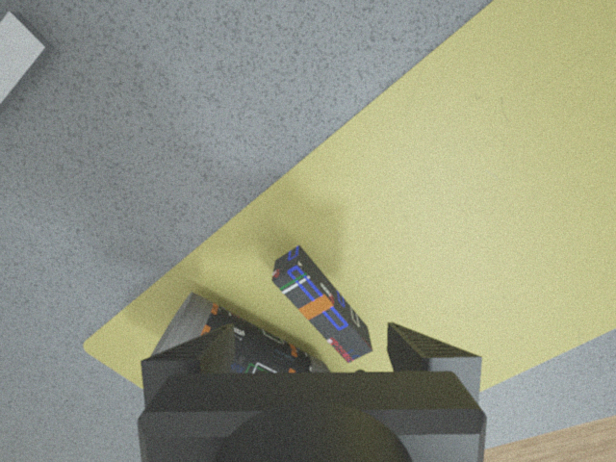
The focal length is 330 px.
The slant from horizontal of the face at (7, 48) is 0 deg.
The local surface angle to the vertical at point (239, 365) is 42 deg.
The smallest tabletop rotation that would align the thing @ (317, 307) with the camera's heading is 37 deg.
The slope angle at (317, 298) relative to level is 0 deg.
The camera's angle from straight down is 26 deg.
